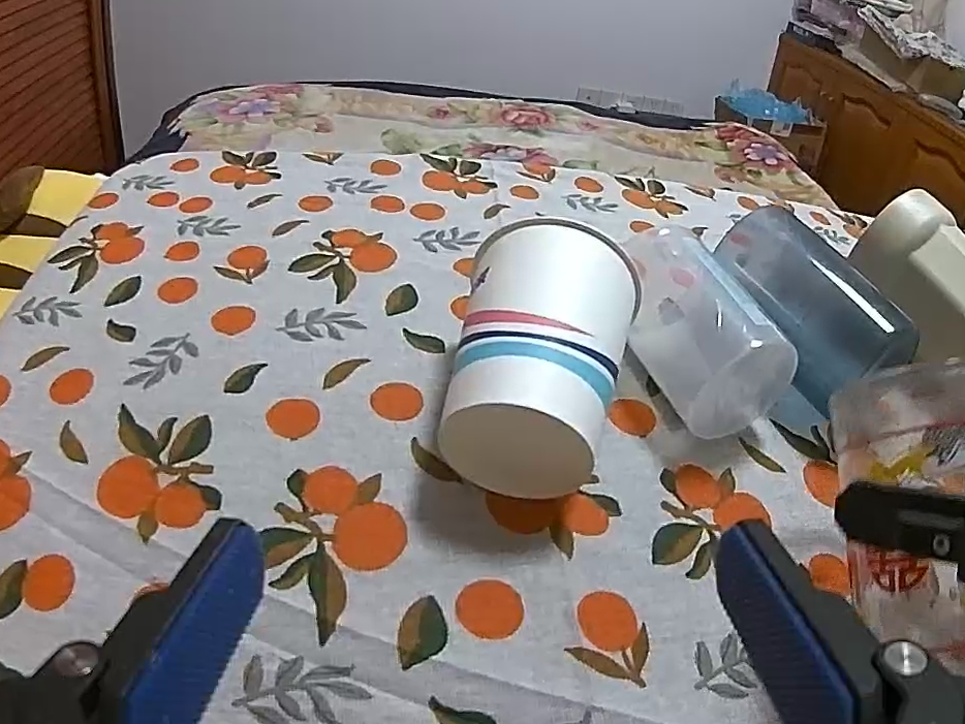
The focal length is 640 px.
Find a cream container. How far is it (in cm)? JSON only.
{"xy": [960, 309], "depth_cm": 27.1}
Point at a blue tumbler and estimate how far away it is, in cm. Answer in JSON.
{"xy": [820, 328], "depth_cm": 25.6}
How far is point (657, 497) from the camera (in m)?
0.230
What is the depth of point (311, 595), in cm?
17.9
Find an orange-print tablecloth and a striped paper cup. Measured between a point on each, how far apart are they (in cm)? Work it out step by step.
Orange-print tablecloth: at (314, 659), depth ≈ 16.3 cm
Striped paper cup: at (535, 359), depth ≈ 19.7 cm
Difference across the image ≈ 10.8 cm
Depth difference = 19.7 - 16.3 = 3.4 cm
Straight-line distance = √(difference across the image² + depth difference²) = √(10.8² + 3.4²) = 11.3 cm
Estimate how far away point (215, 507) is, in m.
0.196
